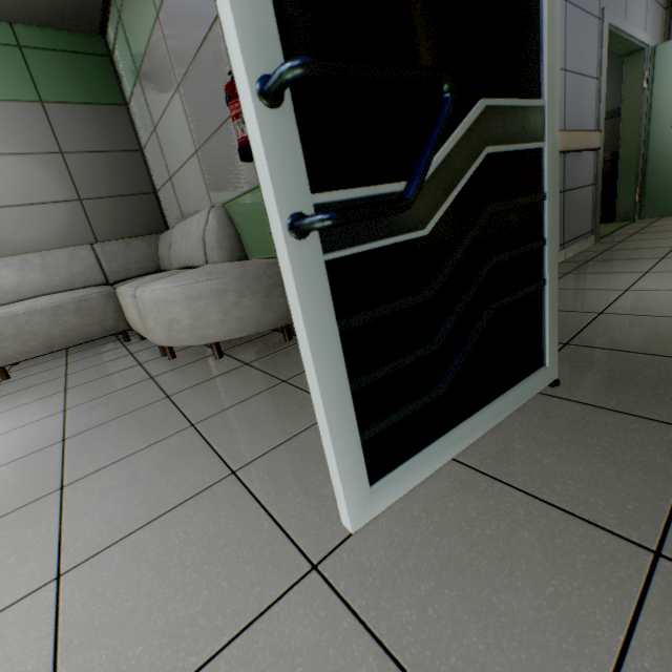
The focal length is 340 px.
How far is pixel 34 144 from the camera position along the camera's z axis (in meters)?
3.62

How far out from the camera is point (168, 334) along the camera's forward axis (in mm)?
2404

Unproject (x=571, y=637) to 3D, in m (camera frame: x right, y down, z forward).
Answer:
(0.40, 0.51, 0.57)

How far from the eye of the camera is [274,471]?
1.13m

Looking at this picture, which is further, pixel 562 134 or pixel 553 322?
pixel 562 134

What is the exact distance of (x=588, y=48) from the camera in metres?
3.13

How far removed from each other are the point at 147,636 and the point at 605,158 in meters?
6.78

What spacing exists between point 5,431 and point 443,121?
265 cm

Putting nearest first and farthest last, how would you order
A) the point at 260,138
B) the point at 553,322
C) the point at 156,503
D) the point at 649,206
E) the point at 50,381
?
1. the point at 260,138
2. the point at 156,503
3. the point at 553,322
4. the point at 50,381
5. the point at 649,206

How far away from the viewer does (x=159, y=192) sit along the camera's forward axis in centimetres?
433

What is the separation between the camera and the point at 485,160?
0.92 m

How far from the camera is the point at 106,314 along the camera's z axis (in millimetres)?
3467

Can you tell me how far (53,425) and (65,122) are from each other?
3.74 metres

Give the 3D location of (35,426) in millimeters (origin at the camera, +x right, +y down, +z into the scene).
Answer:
(-1709, 516, 1909)

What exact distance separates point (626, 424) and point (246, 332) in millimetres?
2033

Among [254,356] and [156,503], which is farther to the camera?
[254,356]

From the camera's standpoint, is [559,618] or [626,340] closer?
[559,618]

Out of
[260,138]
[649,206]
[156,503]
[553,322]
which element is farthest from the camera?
[649,206]

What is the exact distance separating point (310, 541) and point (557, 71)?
1507 mm

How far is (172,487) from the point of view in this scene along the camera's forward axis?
1.16m

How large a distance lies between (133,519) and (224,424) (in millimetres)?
508

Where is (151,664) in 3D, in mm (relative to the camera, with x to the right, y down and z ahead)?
(-361, 643, 658)

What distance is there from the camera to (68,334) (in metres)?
3.29
